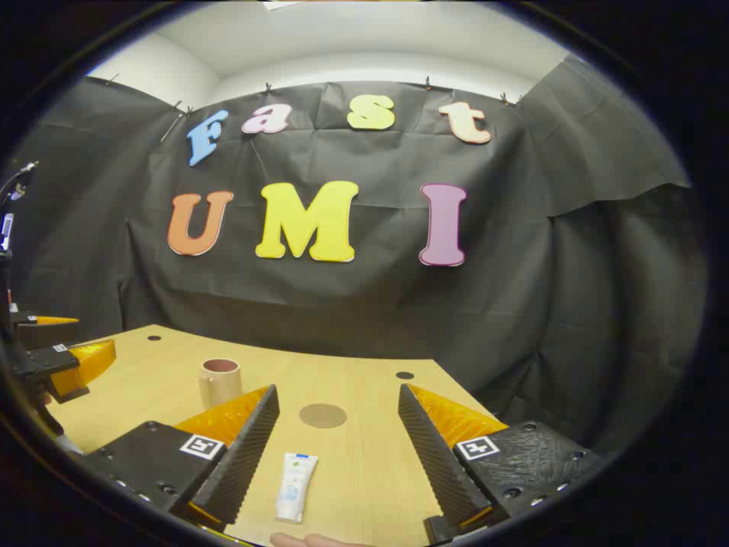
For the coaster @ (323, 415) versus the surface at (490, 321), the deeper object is the surface at (490, 321).
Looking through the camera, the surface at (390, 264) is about 31 inches away.
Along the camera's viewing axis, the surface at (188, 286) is 32 inches out.
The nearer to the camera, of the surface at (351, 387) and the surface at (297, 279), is the surface at (351, 387).
